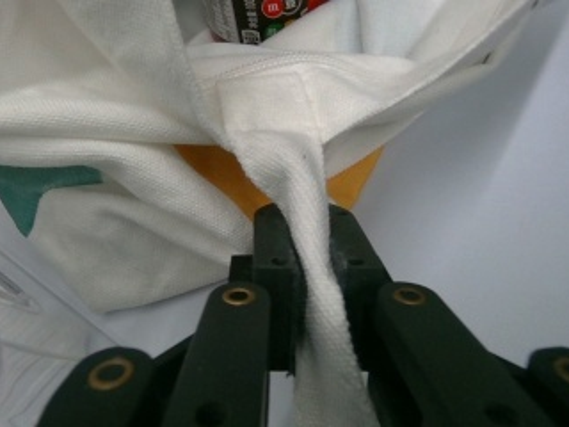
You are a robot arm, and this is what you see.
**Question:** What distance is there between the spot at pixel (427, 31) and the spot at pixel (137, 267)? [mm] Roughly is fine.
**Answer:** 131

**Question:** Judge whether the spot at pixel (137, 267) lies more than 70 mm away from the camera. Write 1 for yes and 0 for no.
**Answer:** 1

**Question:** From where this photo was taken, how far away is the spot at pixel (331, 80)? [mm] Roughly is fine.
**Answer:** 105

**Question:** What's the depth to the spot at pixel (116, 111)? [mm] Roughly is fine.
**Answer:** 86

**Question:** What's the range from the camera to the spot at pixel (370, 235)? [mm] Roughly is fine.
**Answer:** 142

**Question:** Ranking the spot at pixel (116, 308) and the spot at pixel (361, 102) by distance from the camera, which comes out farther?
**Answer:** spot at pixel (116, 308)

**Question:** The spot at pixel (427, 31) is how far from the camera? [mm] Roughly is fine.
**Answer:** 144

